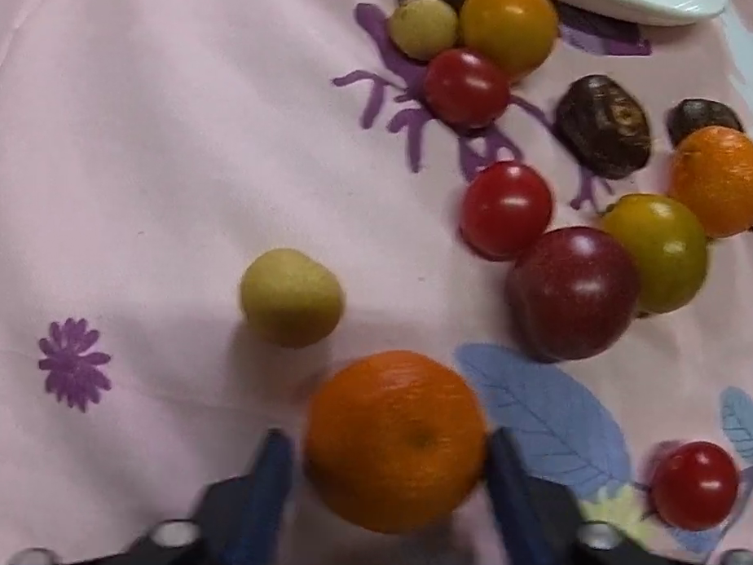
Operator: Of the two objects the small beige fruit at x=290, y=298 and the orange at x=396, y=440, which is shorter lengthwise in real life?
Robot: the small beige fruit
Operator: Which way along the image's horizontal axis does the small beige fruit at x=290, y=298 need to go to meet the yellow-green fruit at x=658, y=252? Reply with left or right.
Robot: right
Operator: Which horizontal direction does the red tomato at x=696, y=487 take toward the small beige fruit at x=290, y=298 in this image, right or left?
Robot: left
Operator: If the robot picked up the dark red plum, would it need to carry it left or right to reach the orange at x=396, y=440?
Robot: left
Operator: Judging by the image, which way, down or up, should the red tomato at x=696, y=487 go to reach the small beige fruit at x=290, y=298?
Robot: up
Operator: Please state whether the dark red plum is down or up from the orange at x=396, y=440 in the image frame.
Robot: up
